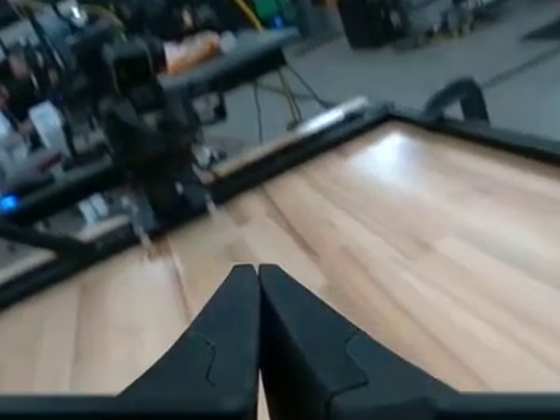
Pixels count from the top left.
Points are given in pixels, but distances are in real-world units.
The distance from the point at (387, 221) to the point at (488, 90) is 261.9 cm.
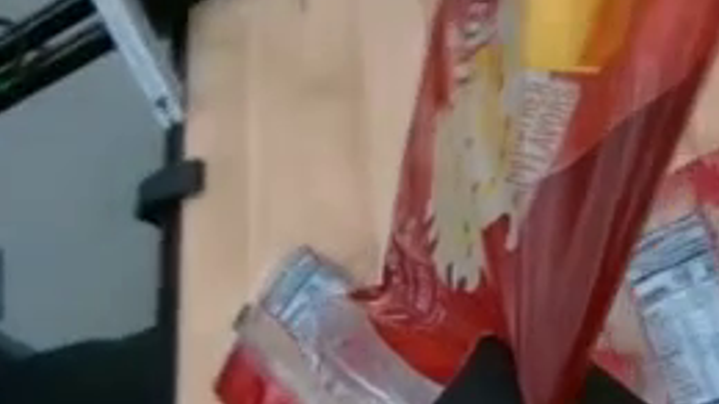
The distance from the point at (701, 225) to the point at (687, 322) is 4.5 cm.
